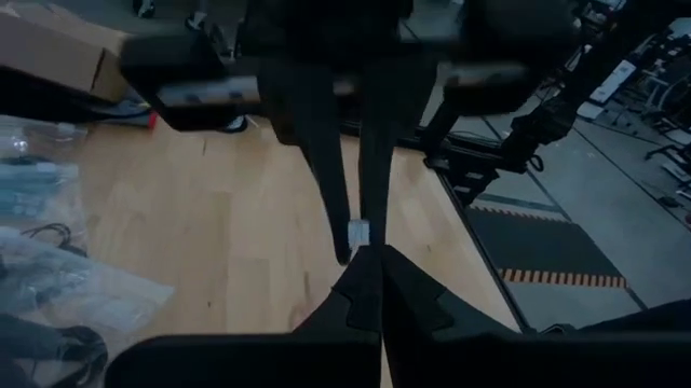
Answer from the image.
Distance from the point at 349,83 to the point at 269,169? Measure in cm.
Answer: 36.7
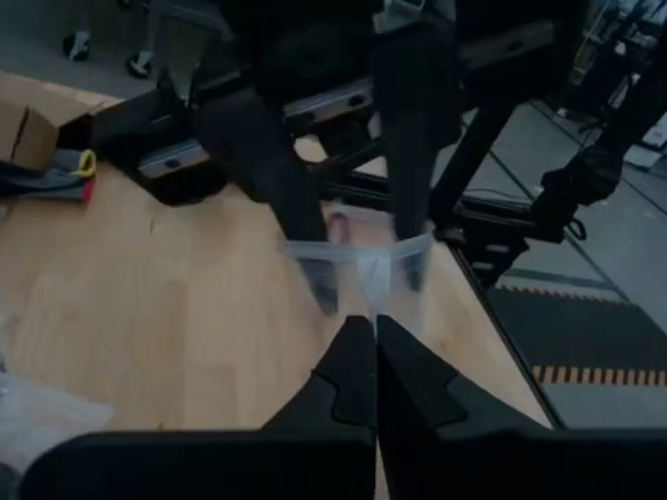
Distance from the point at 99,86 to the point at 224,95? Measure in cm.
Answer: 241.4
